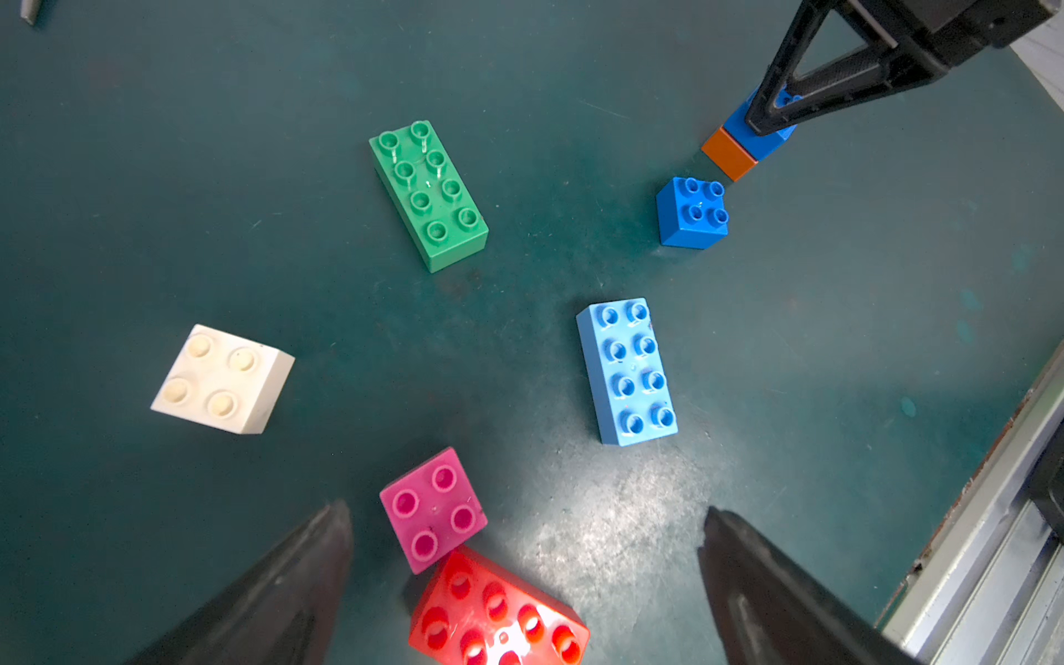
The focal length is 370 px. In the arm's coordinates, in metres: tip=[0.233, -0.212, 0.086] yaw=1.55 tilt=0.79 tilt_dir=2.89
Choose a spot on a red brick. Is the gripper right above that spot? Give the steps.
Red brick: at (499, 615)
Where the gripper would land: (490, 495)
Offset right in the picture ~ 0.002 m
Offset up in the picture ~ -0.036 m
Picture right, in the arm's axes = (cos(yaw), sin(yaw)) = (cos(1.55), sin(1.55)) = (0.021, 1.000)
Picture up, in the arm's axes = (-sin(yaw), cos(yaw)) = (-1.000, 0.021)
Move = offset right * picture right + offset up * picture up = 0.002 * (0.021, 1.000) + (-0.036) * (-1.000, 0.021) = (0.036, 0.001) m
New position = tip + move = (0.233, -0.212) + (0.036, 0.001) = (0.269, -0.211) m
Distance to move = sqrt(0.036**2 + 0.001**2) = 0.036 m
Lined up (within 0.02 m)? 0.036 >= 0.02, so no
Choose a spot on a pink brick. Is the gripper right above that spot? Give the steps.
Pink brick: at (431, 510)
Where the gripper would land: (490, 495)
Offset right in the picture ~ -0.025 m
Offset up in the picture ~ -0.002 m
Picture right, in the arm's axes = (cos(yaw), sin(yaw)) = (cos(1.55), sin(1.55)) = (0.021, 1.000)
Picture up, in the arm's axes = (-sin(yaw), cos(yaw)) = (-1.000, 0.021)
Move = offset right * picture right + offset up * picture up = -0.025 * (0.021, 1.000) + (-0.002) * (-1.000, 0.021) = (0.001, -0.025) m
New position = tip + move = (0.233, -0.212) + (0.001, -0.025) = (0.234, -0.237) m
Distance to move = sqrt(0.001**2 + (-0.025)**2) = 0.025 m
Lined up (within 0.02 m)? 0.025 >= 0.02, so no
